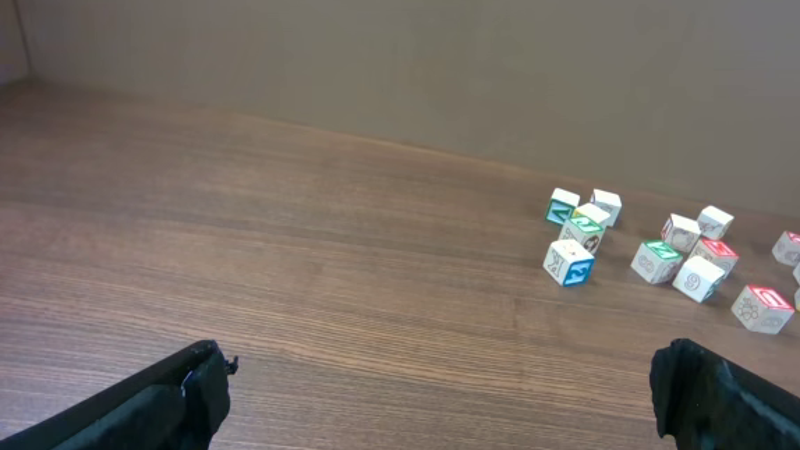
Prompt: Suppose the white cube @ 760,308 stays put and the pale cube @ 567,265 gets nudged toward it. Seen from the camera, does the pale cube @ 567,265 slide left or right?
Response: right

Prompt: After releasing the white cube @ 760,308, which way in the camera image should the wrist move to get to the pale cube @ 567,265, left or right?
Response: left

